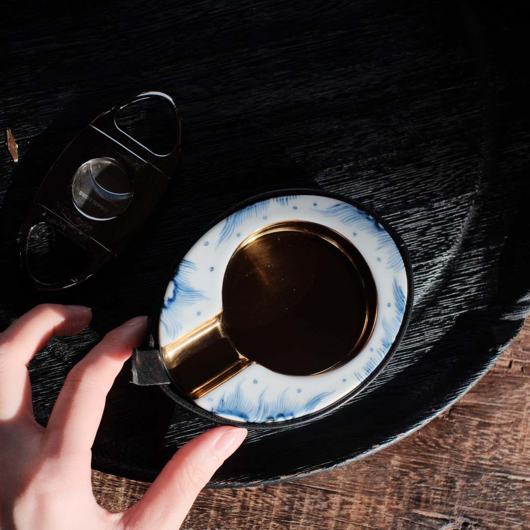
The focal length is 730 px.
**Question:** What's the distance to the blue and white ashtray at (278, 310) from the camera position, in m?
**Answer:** Relative to the camera, the blue and white ashtray at (278, 310) sits at a depth of 0.275m.

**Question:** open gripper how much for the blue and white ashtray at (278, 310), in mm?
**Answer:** The real-world width of the blue and white ashtray at (278, 310) is close to 81mm.

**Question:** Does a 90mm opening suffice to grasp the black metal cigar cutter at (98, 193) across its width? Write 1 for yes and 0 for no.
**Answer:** 1

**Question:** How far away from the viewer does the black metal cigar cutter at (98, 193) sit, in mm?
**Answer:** Seen from the camera, the black metal cigar cutter at (98, 193) lies at a depth of 291mm.

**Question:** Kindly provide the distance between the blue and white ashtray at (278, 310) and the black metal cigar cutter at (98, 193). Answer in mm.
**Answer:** The distance of the blue and white ashtray at (278, 310) from the black metal cigar cutter at (98, 193) is about 87mm.

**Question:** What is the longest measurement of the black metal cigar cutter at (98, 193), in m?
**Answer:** The estimate for the length of the black metal cigar cutter at (98, 193) is 0.092m.

